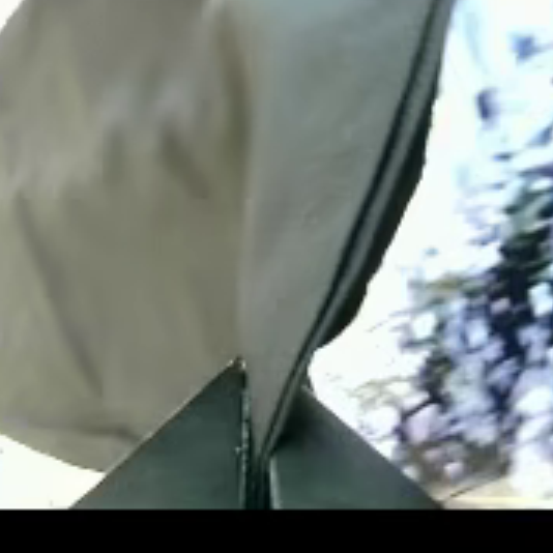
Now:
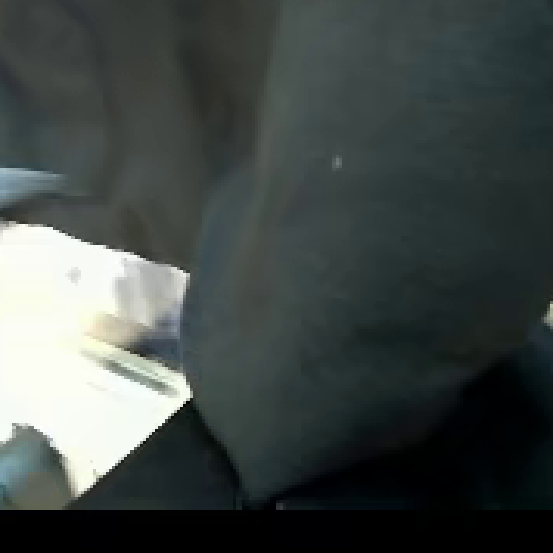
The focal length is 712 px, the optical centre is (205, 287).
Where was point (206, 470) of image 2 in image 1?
on the gripper
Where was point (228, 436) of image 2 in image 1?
on the gripper
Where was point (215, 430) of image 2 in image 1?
on the gripper
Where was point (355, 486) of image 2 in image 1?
on the gripper
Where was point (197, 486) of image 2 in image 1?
on the gripper
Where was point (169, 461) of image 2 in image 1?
on the gripper
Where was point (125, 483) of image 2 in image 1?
on the gripper
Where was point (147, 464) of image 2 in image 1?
on the gripper
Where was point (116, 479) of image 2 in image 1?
on the gripper
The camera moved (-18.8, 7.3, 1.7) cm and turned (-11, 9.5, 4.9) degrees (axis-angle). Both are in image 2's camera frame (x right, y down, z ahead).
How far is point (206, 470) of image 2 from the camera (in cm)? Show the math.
Match in image 1: it moves with the camera, so can't triangulate
Depth ≈ 11.8 cm
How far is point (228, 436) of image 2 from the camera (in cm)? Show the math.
Match in image 1: it moves with the camera, so can't triangulate
Depth ≈ 13.1 cm
